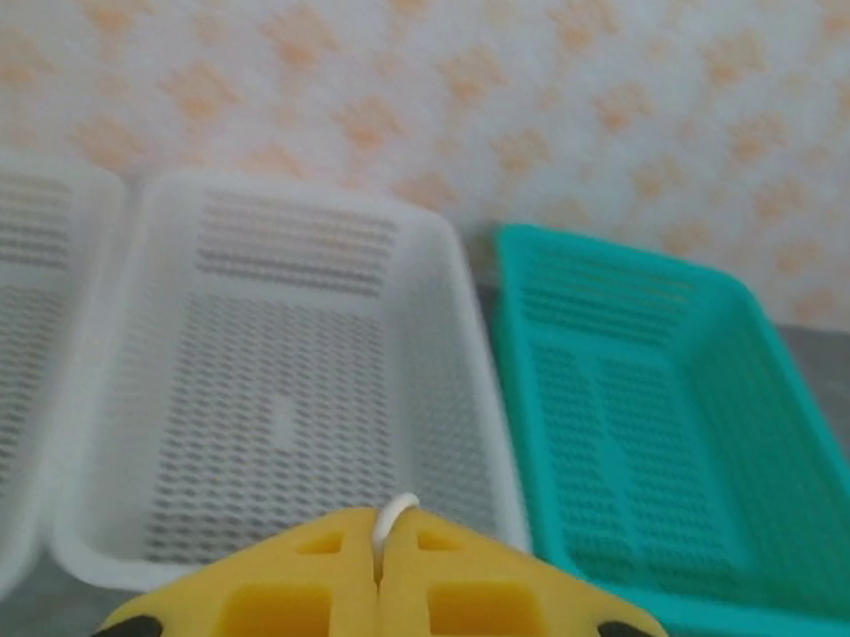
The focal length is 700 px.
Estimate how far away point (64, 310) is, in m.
0.566
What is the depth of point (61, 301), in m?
0.570
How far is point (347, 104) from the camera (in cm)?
58.6
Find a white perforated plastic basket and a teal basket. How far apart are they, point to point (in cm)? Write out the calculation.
White perforated plastic basket: pixel (296, 370), depth ≈ 58.2 cm
Teal basket: pixel (690, 484), depth ≈ 60.6 cm
Gap in the image plane ≈ 35.6 cm
Depth gap = 60.6 − 58.2 = 2.4 cm
Straight-line distance = √(gap in the image plane² + depth gap²) = √(35.6² + 2.4²) = 35.7 cm
